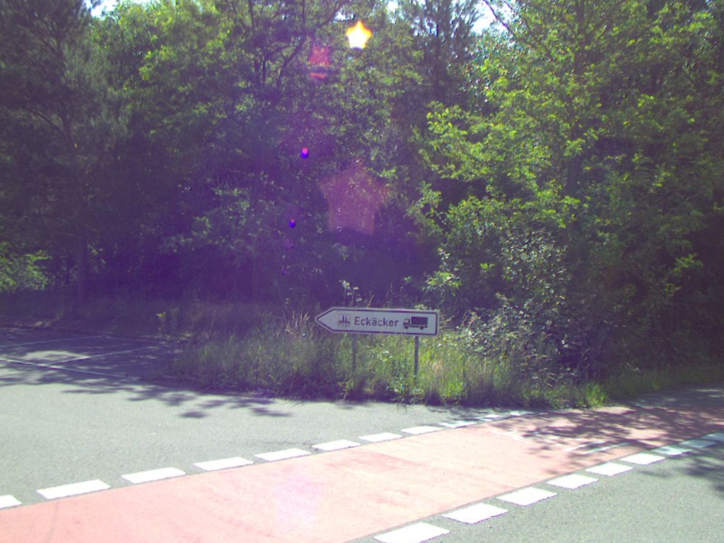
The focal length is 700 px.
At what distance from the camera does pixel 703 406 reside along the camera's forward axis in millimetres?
11187

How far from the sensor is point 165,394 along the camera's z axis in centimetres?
963

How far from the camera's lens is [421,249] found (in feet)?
65.0

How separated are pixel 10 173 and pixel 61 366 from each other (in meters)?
8.61

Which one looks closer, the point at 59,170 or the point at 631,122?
the point at 631,122

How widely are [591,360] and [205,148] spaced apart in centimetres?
1111

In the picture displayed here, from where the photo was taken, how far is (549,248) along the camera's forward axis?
15.5 metres

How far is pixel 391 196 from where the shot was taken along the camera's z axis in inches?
807

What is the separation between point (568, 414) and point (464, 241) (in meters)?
8.52

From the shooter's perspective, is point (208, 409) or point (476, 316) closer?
point (208, 409)

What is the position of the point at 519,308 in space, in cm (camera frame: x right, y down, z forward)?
(310, 73, 1456)

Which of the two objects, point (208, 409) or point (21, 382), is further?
point (21, 382)

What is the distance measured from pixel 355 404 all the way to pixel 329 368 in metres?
1.35

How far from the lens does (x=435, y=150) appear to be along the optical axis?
20503 millimetres

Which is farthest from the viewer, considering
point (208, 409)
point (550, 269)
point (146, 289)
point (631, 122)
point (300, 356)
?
point (146, 289)

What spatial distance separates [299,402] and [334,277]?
40.4 feet

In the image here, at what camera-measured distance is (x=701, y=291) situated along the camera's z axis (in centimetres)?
1871

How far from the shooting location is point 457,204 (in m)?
19.8

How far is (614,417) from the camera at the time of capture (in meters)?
9.53

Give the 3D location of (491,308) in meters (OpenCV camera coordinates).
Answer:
(3.02, 0.85, 17.24)

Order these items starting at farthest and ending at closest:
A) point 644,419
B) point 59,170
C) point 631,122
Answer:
point 59,170, point 631,122, point 644,419

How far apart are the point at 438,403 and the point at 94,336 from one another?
9849 millimetres

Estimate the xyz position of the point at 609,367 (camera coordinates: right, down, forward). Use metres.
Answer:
(4.81, 1.84, 14.54)
